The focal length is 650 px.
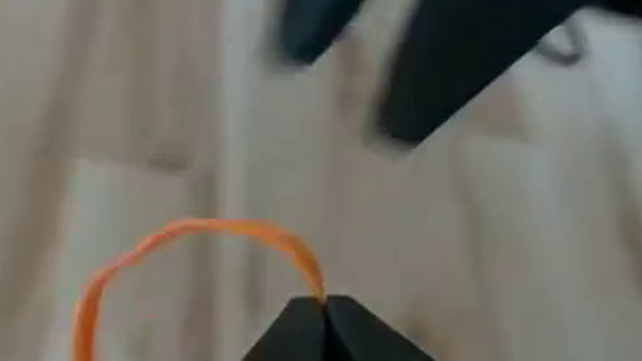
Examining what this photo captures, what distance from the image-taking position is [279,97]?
23.1 cm

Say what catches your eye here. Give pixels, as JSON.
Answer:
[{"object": "orange rubber band", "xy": [147, 283]}]

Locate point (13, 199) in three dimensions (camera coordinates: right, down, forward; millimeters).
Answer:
(-84, 5, 171)

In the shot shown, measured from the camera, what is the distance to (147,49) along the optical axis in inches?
8.61

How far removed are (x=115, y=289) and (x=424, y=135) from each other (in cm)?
9.1

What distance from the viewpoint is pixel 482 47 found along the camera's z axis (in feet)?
0.436

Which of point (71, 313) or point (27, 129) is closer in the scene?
point (71, 313)

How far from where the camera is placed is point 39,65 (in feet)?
0.649

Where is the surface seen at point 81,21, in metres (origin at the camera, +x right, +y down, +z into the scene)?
(-0.080, -0.053, 0.214)

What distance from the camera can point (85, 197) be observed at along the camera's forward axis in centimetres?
18.0

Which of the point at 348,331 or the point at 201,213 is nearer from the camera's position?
the point at 348,331

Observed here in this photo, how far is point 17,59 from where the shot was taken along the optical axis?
196mm

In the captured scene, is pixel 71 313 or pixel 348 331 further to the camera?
pixel 71 313

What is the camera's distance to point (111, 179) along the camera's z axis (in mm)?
186

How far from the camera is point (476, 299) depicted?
217 millimetres

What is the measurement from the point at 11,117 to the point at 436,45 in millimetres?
124

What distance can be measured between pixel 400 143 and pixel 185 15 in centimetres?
12.8

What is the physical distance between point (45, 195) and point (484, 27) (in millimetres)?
122
